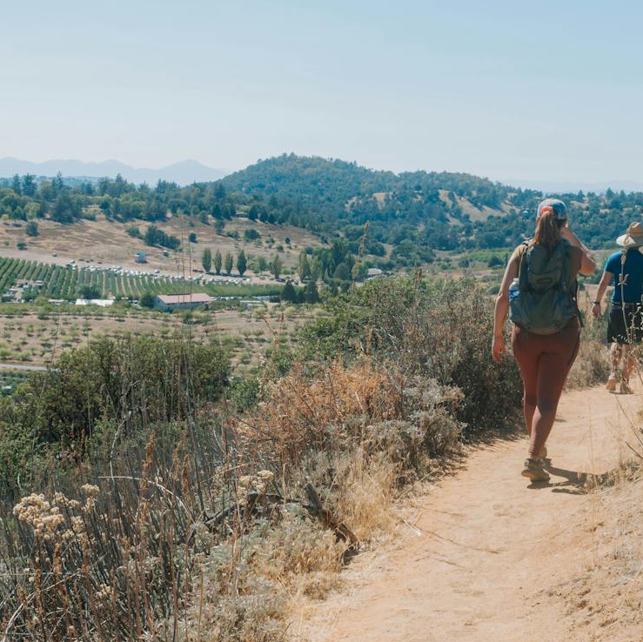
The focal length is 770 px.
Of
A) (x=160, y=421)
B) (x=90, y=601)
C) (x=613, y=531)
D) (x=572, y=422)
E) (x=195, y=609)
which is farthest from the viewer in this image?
(x=572, y=422)

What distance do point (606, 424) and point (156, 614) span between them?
3964 mm

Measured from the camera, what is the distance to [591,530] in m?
3.60

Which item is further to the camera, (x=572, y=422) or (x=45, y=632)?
(x=572, y=422)

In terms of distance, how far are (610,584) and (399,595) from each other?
879mm

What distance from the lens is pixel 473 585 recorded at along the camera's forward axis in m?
3.42

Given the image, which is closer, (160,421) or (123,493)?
(123,493)

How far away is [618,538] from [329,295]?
27.9ft

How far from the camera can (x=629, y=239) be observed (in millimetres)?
6618

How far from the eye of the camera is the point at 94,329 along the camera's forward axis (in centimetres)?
7084

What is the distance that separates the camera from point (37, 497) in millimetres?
2466

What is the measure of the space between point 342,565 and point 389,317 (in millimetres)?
3626

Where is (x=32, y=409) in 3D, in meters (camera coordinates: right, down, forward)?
(-4.56, 1.40, 12.07)

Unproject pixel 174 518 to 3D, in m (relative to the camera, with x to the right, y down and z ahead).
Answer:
(-0.68, 0.91, 3.52)

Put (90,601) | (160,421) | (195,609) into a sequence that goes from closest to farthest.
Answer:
1. (90,601)
2. (195,609)
3. (160,421)

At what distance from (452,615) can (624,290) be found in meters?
4.50

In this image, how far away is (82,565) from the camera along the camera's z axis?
3101 millimetres

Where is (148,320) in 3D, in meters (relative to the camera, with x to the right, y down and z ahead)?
(-17.19, -0.03, 76.18)

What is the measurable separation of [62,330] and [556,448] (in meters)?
75.4

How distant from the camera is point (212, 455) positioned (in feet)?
15.3

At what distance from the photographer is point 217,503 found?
4.06 metres

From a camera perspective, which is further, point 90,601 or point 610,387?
point 610,387

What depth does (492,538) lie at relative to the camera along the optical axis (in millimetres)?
3891
